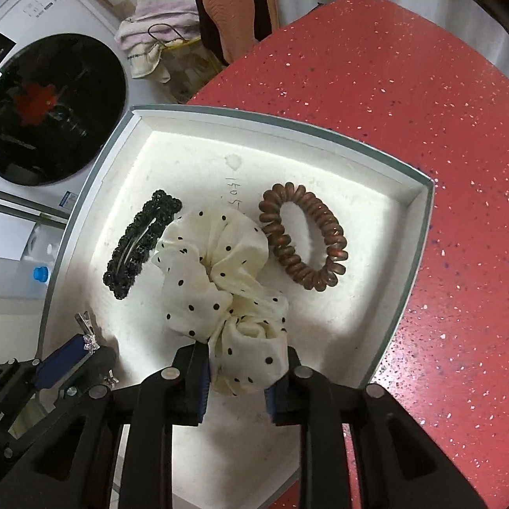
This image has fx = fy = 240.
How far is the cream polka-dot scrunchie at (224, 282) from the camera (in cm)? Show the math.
True size ≈ 4.8 cm
Edges: (163, 317), (264, 285)
Size in the image = sqrt((264 - 163)^2 + (317 - 285)^2) = 106 px
Depth = focal length * true size / size in the image = 240 * 4.8 / 106 = 10.9 cm
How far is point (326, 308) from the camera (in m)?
0.125
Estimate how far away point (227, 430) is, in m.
0.132
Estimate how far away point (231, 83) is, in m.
0.164
